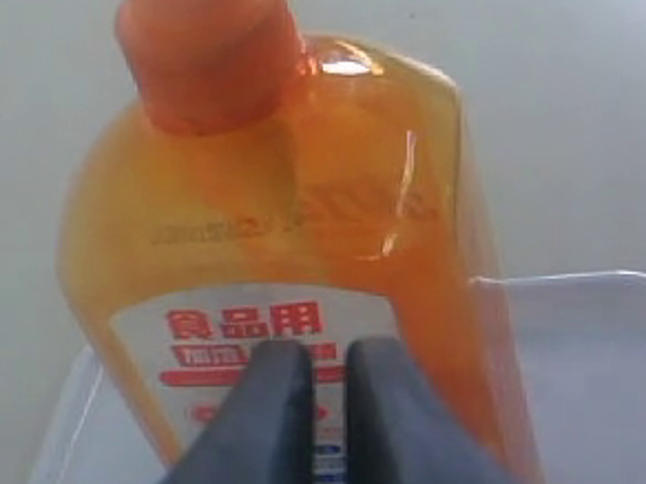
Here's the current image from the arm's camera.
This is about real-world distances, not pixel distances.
Input: Judging from the image, how far is the point at (x=195, y=127) from the point at (x=576, y=107)?
Output: 0.344 meters
Input: Tell me which of the point at (x=220, y=272) and the point at (x=576, y=107) is more distant from the lens.
Output: the point at (x=576, y=107)
Input: How far off is the point at (x=452, y=277) from whoever took this picture?
Output: 0.223 meters
Input: What's the range from the camera to the point at (x=443, y=191)?
Output: 0.222 meters
